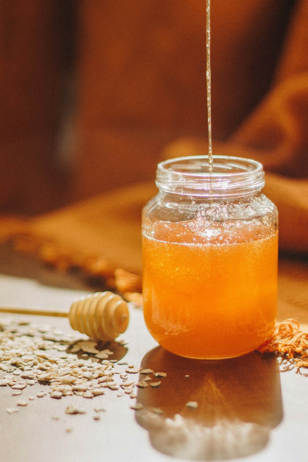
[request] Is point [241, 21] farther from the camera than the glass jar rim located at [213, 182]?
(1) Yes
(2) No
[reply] 1
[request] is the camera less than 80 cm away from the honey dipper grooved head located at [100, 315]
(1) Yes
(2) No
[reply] 1
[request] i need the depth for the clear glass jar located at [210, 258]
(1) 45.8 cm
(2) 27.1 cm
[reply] 1
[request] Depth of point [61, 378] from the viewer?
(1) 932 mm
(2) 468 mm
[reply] 2
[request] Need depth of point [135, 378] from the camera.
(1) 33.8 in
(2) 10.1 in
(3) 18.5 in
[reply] 3
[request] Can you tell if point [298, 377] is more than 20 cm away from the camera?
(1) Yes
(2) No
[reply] 1
